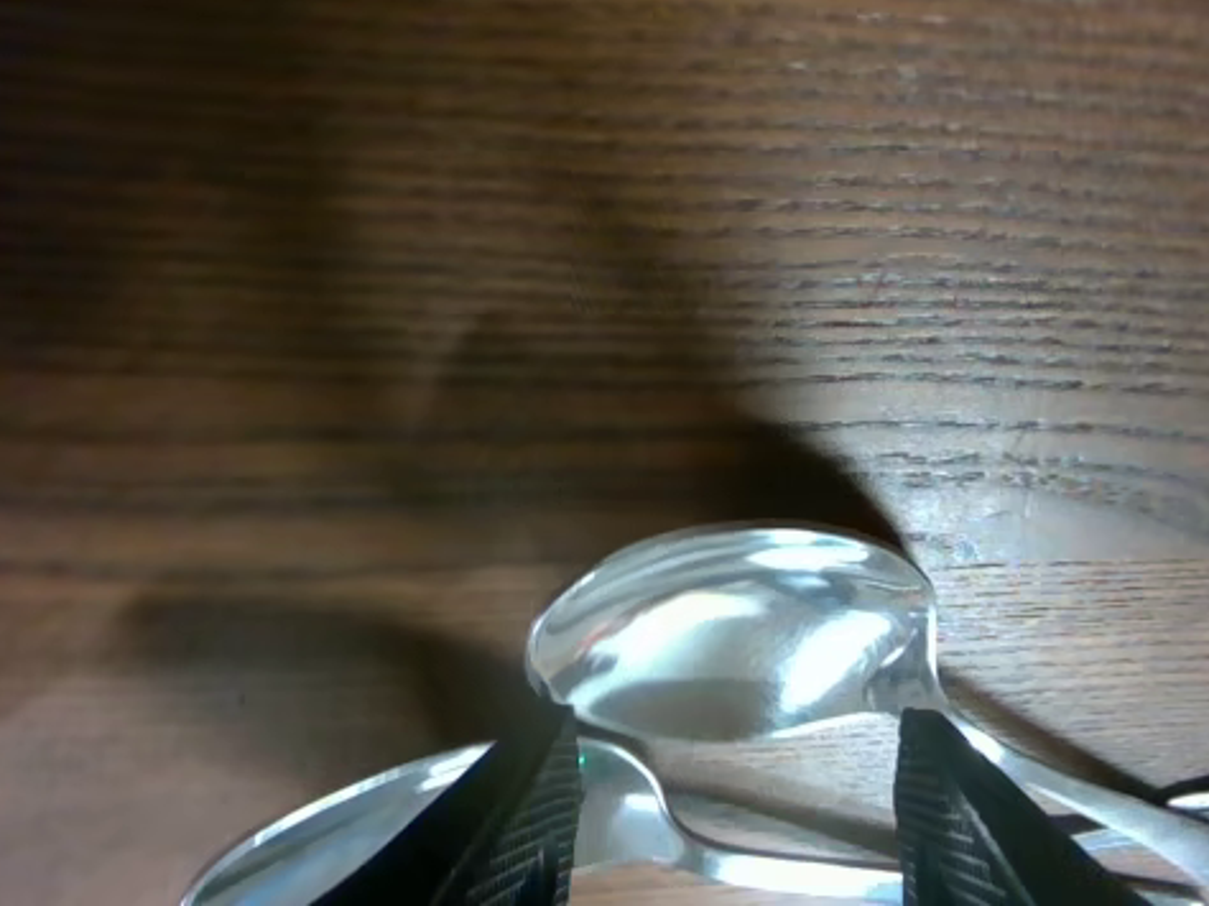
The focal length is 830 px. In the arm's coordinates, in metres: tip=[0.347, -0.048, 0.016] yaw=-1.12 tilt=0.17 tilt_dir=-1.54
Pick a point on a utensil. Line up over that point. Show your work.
Utensil: pixel (743, 634)
Spot straight below the gripper: (702, 619)
Gap right in the picture: about 0.005 m
Gap up in the picture: about -0.003 m
Picture right, in the arm's axes = (cos(yaw), sin(yaw)) = (cos(-1.12), sin(-1.12)) = (0.436, -0.900)
Picture up, in the arm's axes = (-sin(yaw), cos(yaw)) = (0.900, 0.436)
Move = gap right * picture right + gap up * picture up = 0.005 * (0.436, -0.900) + (-0.003) * (0.900, 0.436) = (-0.001, -0.006) m
Target = tip + move = (0.347, -0.048) + (-0.001, -0.006) = (0.346, -0.054) m
Distance to move = sqrt((-0.001)^2 + (-0.006)^2) = 0.006 m
Lined up before moving (within 0.02 m)? 0.006 < 0.02, so yes
